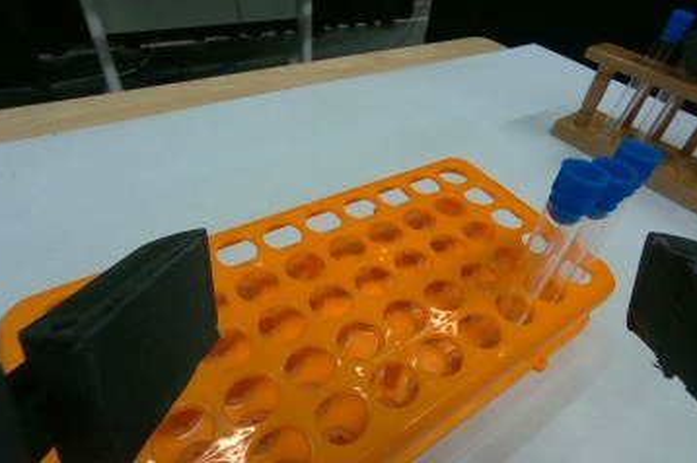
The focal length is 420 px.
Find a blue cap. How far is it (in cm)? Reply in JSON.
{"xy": [581, 181], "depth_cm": 13.7}
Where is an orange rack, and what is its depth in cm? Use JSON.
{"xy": [370, 347], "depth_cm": 16.9}
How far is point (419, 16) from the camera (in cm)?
260.1
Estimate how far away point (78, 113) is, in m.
0.382
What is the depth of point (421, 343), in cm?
17.0
